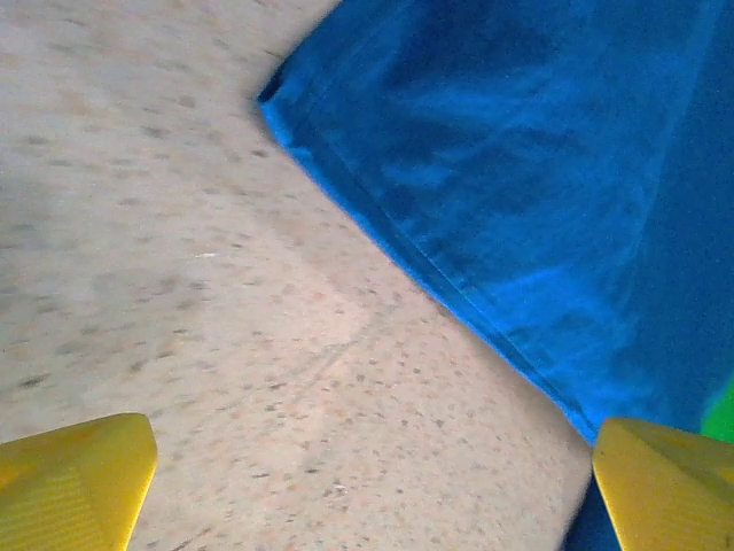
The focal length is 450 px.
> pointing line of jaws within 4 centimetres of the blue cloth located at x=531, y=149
No
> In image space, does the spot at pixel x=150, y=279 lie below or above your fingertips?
Above
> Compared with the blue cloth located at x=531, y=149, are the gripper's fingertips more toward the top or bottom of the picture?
Bottom
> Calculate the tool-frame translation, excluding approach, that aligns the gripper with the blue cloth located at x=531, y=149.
Right 8.4 centimetres and up 2.4 centimetres
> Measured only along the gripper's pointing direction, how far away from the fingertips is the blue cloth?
17.7 centimetres
